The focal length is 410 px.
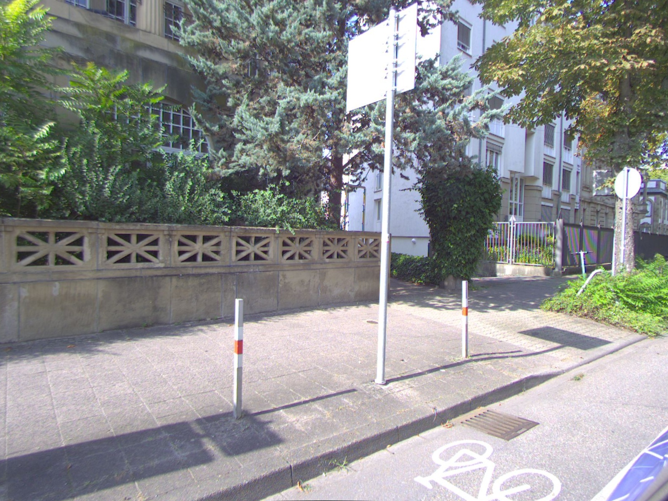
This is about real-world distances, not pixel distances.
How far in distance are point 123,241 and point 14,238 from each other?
115 centimetres

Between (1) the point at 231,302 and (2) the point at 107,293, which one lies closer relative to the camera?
(2) the point at 107,293

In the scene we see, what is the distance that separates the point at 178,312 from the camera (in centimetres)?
590

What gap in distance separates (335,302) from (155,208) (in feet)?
11.8

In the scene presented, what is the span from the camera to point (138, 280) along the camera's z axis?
5.52 m

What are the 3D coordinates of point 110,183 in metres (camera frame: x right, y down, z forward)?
(-3.06, -0.89, 5.60)

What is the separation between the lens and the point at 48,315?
4.86 m

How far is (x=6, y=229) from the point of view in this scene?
456 centimetres

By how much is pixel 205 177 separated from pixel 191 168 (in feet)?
2.43

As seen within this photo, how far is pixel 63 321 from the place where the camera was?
495cm

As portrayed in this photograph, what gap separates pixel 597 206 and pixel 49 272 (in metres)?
41.7

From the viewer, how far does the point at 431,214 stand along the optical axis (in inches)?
443

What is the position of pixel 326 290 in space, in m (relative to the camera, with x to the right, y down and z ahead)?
(-0.14, 0.73, 7.84)

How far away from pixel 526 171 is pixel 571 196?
8.20m

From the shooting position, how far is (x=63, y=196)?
5.24 m

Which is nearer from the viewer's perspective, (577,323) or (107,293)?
(107,293)

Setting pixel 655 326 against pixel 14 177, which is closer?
pixel 14 177

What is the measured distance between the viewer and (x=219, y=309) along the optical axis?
20.8ft

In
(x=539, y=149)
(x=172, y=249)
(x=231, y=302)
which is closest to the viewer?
(x=172, y=249)

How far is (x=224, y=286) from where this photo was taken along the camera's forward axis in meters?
6.39

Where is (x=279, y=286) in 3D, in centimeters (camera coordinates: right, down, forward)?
(-94, 59, 707)

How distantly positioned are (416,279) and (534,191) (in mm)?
20652

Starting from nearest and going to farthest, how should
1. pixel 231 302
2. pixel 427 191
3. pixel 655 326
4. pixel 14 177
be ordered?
pixel 14 177 → pixel 231 302 → pixel 655 326 → pixel 427 191
